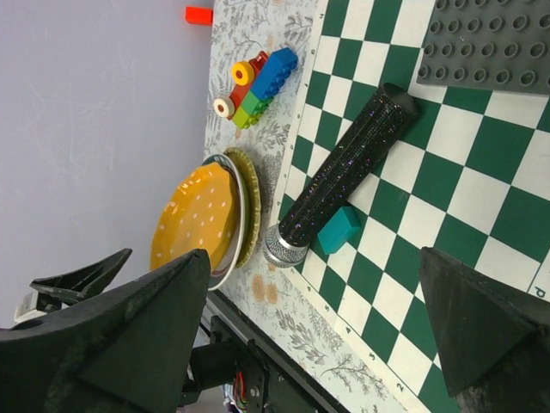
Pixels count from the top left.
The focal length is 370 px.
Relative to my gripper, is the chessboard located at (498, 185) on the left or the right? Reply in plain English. Easy: right.
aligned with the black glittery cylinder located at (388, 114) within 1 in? no
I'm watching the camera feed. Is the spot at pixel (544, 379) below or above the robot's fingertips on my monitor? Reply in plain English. In the picture, the spot at pixel (544, 379) is below the robot's fingertips.
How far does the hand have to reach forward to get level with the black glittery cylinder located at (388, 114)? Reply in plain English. Around 6.1 in to go.
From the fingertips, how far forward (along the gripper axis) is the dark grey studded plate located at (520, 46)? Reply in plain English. Something like 5.5 in.
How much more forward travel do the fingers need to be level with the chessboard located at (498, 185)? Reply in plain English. Close to 3.5 in.
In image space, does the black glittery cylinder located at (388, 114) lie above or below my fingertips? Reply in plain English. The black glittery cylinder located at (388, 114) appears above the fingertips in the photo.
